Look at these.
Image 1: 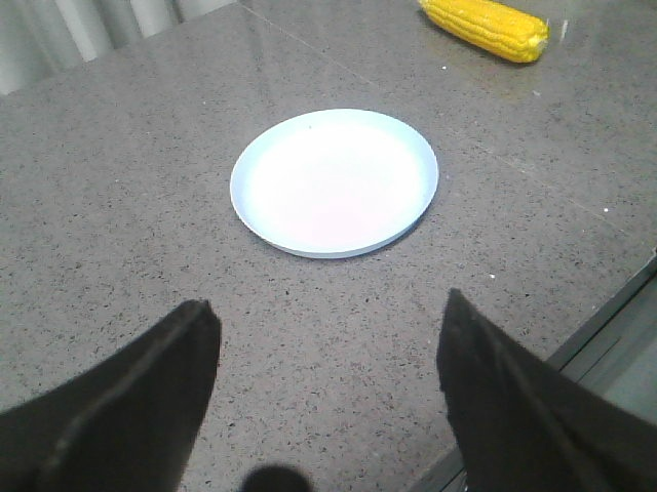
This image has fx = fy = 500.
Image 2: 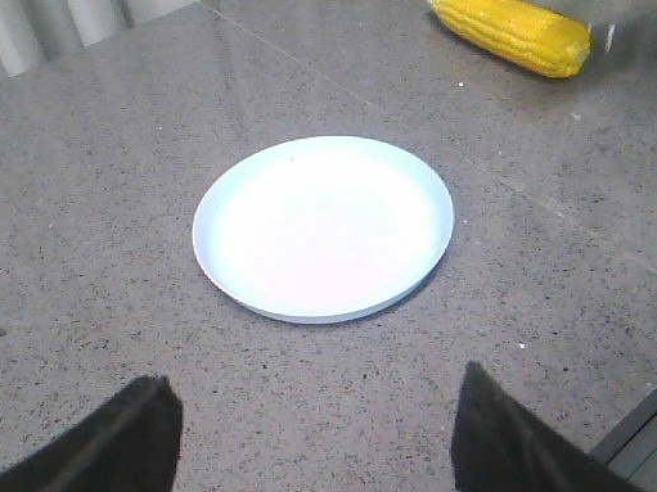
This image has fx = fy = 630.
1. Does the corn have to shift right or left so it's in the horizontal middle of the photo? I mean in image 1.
Left.
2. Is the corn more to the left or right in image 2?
Right.
